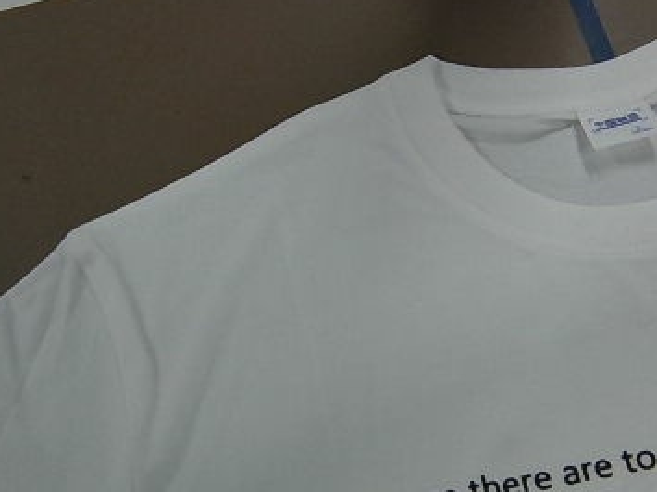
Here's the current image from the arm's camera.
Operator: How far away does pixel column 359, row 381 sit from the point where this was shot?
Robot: Around 33.5 cm
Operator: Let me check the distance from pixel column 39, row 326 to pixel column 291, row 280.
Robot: Around 11.1 cm
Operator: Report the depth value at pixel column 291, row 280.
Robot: Around 36.0 cm
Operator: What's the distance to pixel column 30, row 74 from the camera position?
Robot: Around 44.3 cm
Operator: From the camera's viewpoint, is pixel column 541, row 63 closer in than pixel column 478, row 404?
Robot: No
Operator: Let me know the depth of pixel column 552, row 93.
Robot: Around 38.3 cm
